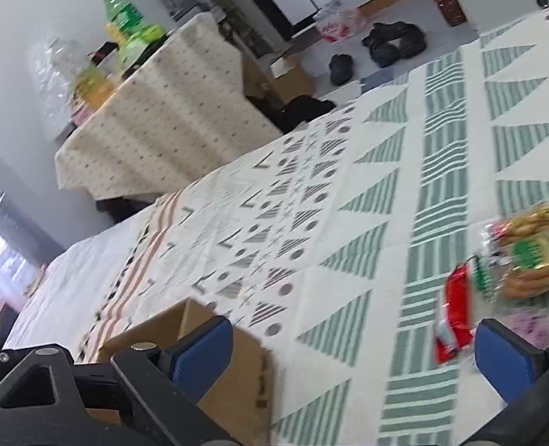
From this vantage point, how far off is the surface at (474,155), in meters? 0.384 meters from the camera.
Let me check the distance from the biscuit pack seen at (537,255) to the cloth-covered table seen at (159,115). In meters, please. Looks like 0.911 meters.
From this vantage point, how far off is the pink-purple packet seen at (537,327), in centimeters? It's 22.7 centimeters away.
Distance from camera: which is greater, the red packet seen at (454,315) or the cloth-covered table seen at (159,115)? I think the cloth-covered table.
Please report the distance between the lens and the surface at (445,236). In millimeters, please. I'd say 344 millimeters.
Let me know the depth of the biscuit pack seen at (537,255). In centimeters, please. Roughly 24.3 centimeters from the viewpoint.
